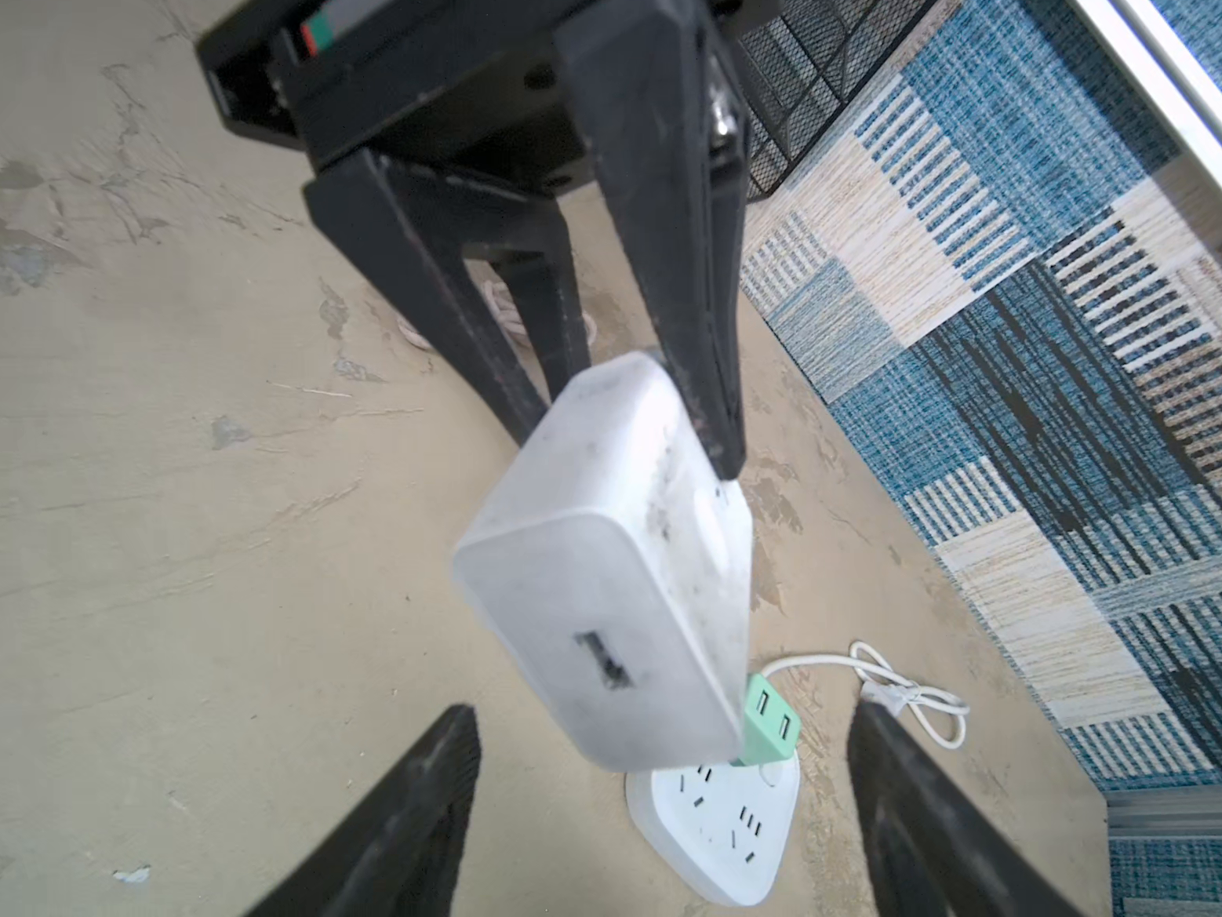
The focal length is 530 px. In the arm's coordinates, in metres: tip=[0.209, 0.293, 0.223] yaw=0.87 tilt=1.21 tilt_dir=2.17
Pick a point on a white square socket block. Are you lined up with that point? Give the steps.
White square socket block: pixel (604, 552)
Spot straight below the gripper: (660, 743)
Error right in the picture ≈ -0.029 m
Error up in the picture ≈ 0.015 m
Picture right, in the arm's axes = (cos(yaw), sin(yaw)) = (cos(0.87), sin(0.87)) = (0.645, 0.764)
Picture up, in the arm's axes = (-sin(yaw), cos(yaw)) = (-0.764, 0.645)
Move = error right * picture right + error up * picture up = -0.029 * (0.645, 0.764) + 0.015 * (-0.764, 0.645) = (-0.030, -0.012) m
Goal = tip + move = (0.209, 0.293) + (-0.030, -0.012) = (0.179, 0.281) m
Length of the move = sqrt((-0.030)^2 + (-0.012)^2) = 0.032 m
Lined up (within 0.02 m)? 0.032 >= 0.02, so no
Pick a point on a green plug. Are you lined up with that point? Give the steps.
Green plug: pixel (771, 722)
Spot straight below the gripper: (660, 743)
Error right in the picture ≈ 0.164 m
Error up in the picture ≈ 0.043 m
Picture right, in the arm's axes = (cos(yaw), sin(yaw)) = (cos(0.87), sin(0.87)) = (0.645, 0.764)
Picture up, in the arm's axes = (-sin(yaw), cos(yaw)) = (-0.764, 0.645)
Move = error right * picture right + error up * picture up = 0.164 * (0.645, 0.764) + 0.043 * (-0.764, 0.645) = (0.073, 0.153) m
Goal = tip + move = (0.209, 0.293) + (0.073, 0.153) = (0.282, 0.446) m
Length of the move = sqrt(0.073^2 + 0.153^2) = 0.170 m
Lined up (within 0.02 m)? 0.170 >= 0.02, so no
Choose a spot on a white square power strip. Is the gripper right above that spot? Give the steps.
White square power strip: pixel (713, 816)
Spot straight below the gripper: (660, 743)
Error right in the picture ≈ 0.159 m
Error up in the picture ≈ 0.006 m, after correcting for the viewing angle (in raw pixels, the point is below the landing spot)
Picture right, in the arm's axes = (cos(yaw), sin(yaw)) = (cos(0.87), sin(0.87)) = (0.645, 0.764)
Picture up, in the arm's axes = (-sin(yaw), cos(yaw)) = (-0.764, 0.645)
Move = error right * picture right + error up * picture up = 0.159 * (0.645, 0.764) + 0.006 * (-0.764, 0.645) = (0.098, 0.125) m
Goal = tip + move = (0.209, 0.293) + (0.098, 0.125) = (0.307, 0.418) m
Length of the move = sqrt(0.098^2 + 0.125^2) = 0.159 m
Lined up (within 0.02 m)? 0.159 >= 0.02, so no
